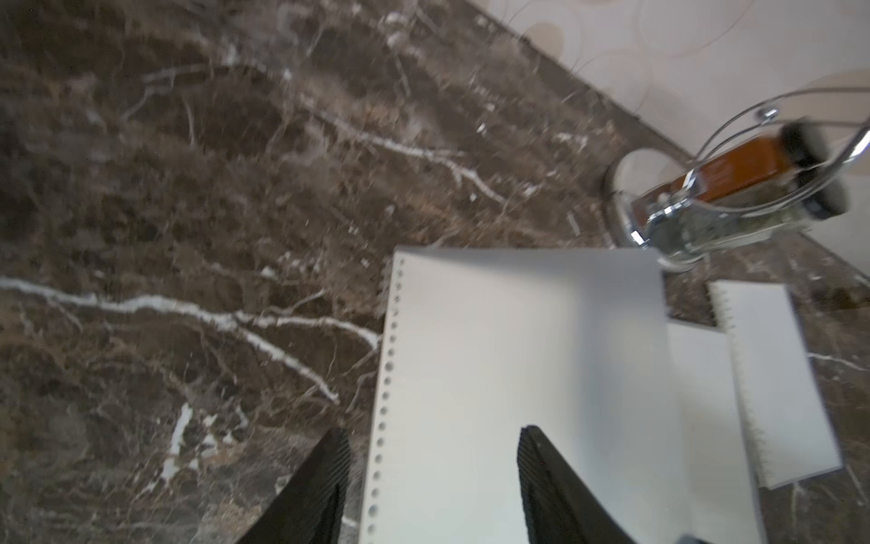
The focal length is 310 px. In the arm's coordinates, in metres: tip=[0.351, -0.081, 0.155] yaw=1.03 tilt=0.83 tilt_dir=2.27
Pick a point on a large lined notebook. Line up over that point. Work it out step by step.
Large lined notebook: at (527, 337)
Going straight down, the gripper lands at: (367, 404)
Error right in the picture ≈ 0.139 m
Error up in the picture ≈ 0.048 m
Picture right, in the arm's axes = (cos(yaw), sin(yaw)) = (cos(1.03), sin(1.03)) = (0.515, 0.857)
Picture up, in the arm's axes = (-sin(yaw), cos(yaw)) = (-0.857, 0.515)
Move = error right × picture right + error up × picture up = 0.139 × (0.515, 0.857) + 0.048 × (-0.857, 0.515) = (0.030, 0.144) m
Target = tip + move = (0.351, -0.081) + (0.030, 0.144) = (0.381, 0.063) m
Distance to move = √(0.030² + 0.144²) = 0.147 m
Lined up before the move (within 0.02 m)? 0.147 ≥ 0.02, so no
